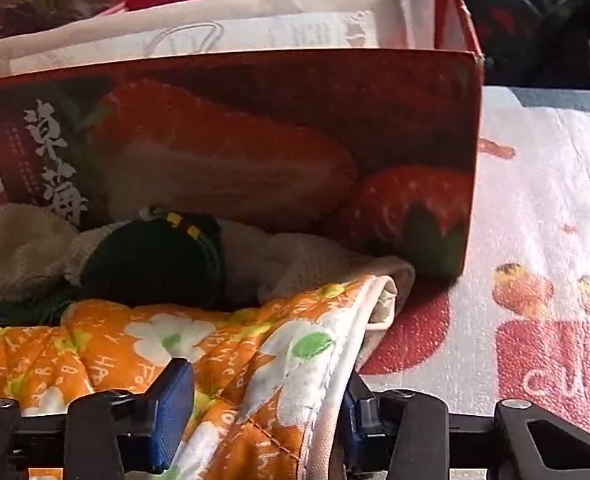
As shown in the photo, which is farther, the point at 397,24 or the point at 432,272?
the point at 432,272

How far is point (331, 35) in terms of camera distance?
23.6 cm

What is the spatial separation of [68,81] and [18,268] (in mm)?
118

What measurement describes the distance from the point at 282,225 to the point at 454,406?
0.443 ft

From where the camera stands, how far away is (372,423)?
9.5cm

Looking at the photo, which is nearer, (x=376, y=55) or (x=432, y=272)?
(x=376, y=55)

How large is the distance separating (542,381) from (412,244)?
10.2cm

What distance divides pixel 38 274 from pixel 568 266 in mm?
320

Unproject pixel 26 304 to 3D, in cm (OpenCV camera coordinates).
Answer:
(-16.4, 4.0, 29.6)

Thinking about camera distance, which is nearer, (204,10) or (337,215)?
(204,10)

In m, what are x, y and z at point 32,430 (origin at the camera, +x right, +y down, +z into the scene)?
(-0.046, 0.034, 0.083)

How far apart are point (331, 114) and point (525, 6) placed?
39.60 inches

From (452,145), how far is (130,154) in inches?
6.94

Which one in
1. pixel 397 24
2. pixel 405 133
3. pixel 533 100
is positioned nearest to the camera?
pixel 397 24

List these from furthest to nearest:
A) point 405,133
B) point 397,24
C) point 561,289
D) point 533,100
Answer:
point 533,100 > point 561,289 > point 405,133 > point 397,24

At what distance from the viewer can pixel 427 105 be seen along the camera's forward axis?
23.6cm

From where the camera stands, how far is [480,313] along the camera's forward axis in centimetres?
27.0

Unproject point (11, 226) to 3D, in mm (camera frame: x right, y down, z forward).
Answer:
(-186, -9, 315)

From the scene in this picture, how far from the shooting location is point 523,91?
535 millimetres

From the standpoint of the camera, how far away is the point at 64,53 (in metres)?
0.273

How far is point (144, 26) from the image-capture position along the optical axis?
0.836ft

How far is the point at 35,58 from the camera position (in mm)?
278

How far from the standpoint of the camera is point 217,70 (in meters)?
0.249
